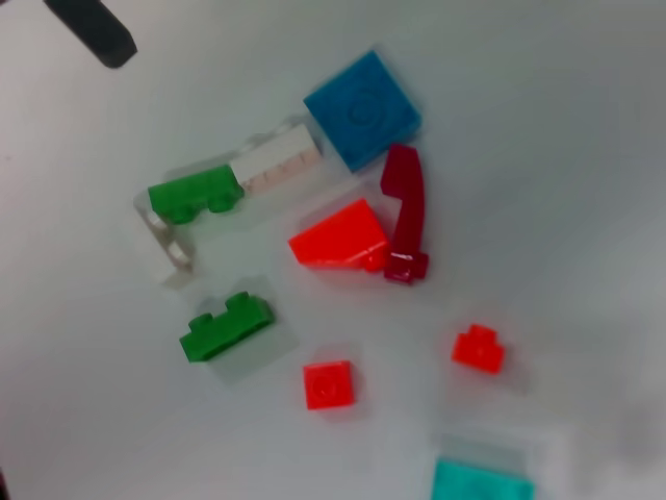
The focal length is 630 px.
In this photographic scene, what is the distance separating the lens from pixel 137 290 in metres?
0.244

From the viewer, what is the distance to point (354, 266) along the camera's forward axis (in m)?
0.225

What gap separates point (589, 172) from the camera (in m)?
0.226

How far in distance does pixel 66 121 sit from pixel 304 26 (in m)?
0.104

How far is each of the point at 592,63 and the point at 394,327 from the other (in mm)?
120

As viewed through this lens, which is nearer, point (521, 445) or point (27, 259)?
point (521, 445)

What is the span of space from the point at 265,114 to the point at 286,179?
0.028 meters

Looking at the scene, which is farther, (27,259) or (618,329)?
(27,259)

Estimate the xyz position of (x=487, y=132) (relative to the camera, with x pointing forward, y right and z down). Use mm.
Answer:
(233, 54, -45)

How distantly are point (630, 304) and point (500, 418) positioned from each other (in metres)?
0.059

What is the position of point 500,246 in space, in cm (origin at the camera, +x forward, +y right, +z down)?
(22.7, 5.8, -0.3)

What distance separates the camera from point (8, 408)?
244 mm

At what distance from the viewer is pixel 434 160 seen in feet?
0.770

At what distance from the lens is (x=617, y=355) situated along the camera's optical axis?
216 mm

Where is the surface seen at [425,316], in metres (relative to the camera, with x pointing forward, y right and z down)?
(0.227, 0.031, 0.022)

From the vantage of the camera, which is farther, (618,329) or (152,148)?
(152,148)

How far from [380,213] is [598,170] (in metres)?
0.079

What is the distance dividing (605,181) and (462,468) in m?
0.111

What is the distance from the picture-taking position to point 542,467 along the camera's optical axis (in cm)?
21.4

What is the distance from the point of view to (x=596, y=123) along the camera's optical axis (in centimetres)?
22.8

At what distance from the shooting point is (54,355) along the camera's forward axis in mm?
245
